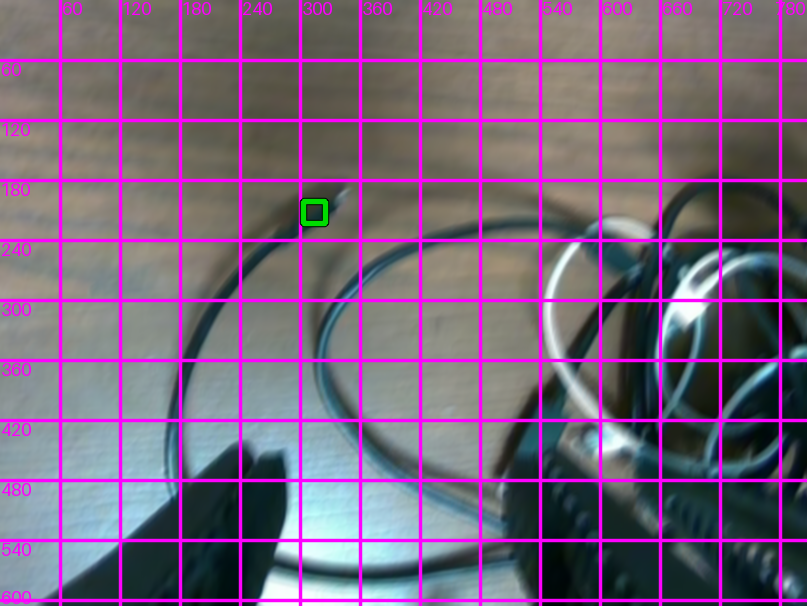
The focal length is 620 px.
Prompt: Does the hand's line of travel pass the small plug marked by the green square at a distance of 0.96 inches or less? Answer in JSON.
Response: {"estimate": false}

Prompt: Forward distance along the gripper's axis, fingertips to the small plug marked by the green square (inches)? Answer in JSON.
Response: {"estimate_in": 6}

